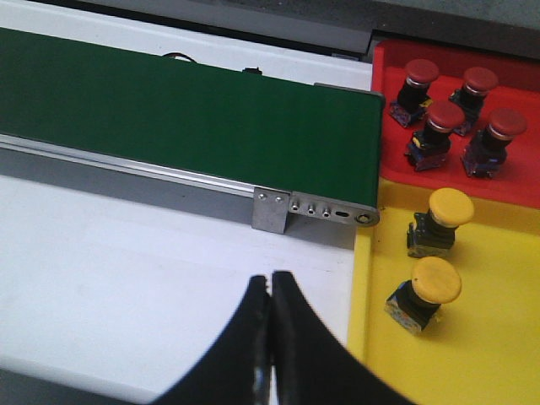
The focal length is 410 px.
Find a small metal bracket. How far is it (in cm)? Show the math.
Location: (271, 202)
Endpoints: (253, 207), (286, 213)
Span in pixels = sqrt((286 - 253)^2 + (213 - 207)^2) = 34 px
Actual span ≈ 3.2 cm
Depth = focal length * actual span / span in pixels = 410 * 3.2 / 34 = 38.6 cm
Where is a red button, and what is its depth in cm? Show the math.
Location: (423, 71)
Endpoints: (406, 71), (438, 71)
Span in pixels = 438 - 406 = 32 px
Actual span ≈ 3.5 cm
Depth = focal length * actual span / span in pixels = 410 * 3.5 / 32 = 44.8 cm
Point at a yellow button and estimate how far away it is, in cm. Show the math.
Location: (435, 278)
Endpoints: (412, 280), (461, 280)
Span in pixels = 461 - 412 = 49 px
Actual span ≈ 3.7 cm
Depth = focal length * actual span / span in pixels = 410 * 3.7 / 49 = 31.0 cm
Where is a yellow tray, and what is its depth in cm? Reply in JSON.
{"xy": [477, 356], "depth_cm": 36.3}
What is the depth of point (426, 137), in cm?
45.1
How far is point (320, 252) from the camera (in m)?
0.417
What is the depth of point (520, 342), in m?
0.372
